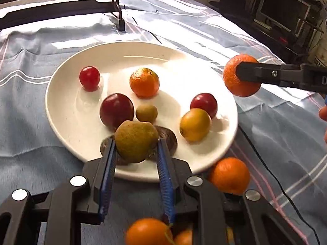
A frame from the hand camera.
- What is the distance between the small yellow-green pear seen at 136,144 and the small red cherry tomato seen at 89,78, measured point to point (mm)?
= 173
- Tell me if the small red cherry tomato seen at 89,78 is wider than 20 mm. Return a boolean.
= True
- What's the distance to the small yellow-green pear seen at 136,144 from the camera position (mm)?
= 112
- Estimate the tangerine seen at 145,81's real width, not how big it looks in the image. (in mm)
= 41
